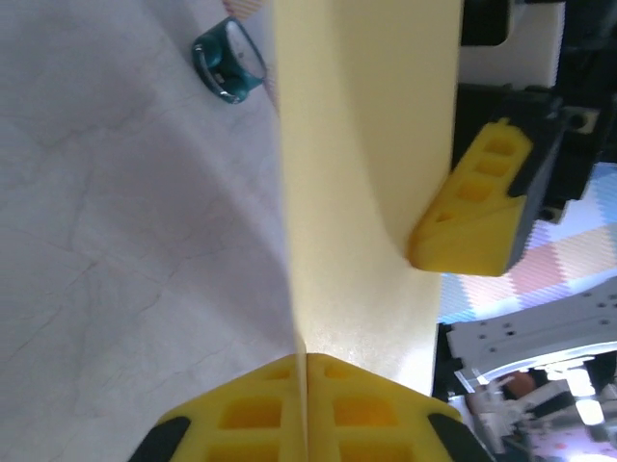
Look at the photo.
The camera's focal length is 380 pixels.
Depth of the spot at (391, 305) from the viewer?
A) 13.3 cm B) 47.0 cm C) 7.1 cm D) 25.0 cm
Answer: A) 13.3 cm
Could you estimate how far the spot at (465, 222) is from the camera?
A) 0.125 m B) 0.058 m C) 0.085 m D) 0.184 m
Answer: A) 0.125 m
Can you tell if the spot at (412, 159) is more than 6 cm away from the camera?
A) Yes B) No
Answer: A) Yes
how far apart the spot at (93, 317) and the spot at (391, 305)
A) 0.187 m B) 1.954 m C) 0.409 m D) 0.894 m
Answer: A) 0.187 m
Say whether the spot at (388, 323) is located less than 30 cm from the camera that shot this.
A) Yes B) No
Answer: A) Yes
